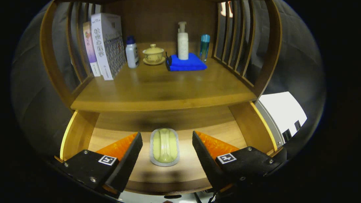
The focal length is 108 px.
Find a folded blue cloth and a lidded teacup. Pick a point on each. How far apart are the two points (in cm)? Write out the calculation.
Folded blue cloth: at (187, 63), depth ≈ 36.3 cm
Lidded teacup: at (153, 54), depth ≈ 35.6 cm
Gap across the image ≈ 12.4 cm
Depth gap = 36.3 - 35.6 = 0.7 cm
Distance = √(gap across the image² + depth gap²) = √(12.4² + 0.7²) = 12.4 cm
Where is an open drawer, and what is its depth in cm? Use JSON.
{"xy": [248, 123], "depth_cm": 23.3}
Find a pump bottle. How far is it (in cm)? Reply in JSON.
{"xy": [183, 41], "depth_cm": 37.1}
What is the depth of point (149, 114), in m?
0.341
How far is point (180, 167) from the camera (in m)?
0.193
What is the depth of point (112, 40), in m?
0.290
